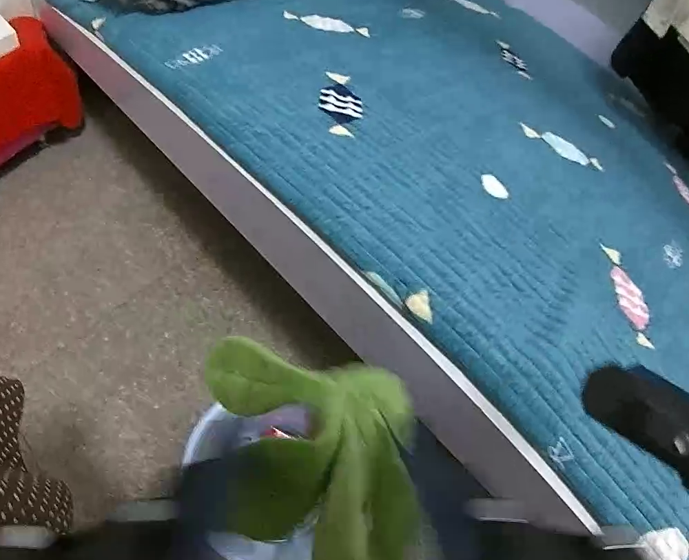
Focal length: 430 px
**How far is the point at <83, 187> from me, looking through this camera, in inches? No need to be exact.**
36

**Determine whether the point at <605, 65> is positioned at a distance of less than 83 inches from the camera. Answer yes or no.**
Yes

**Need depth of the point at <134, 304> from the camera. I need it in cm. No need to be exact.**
79

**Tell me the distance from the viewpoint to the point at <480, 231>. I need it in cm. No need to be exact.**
49

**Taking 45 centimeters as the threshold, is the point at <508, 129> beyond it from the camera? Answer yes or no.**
Yes

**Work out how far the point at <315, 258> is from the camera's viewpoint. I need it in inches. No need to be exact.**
19

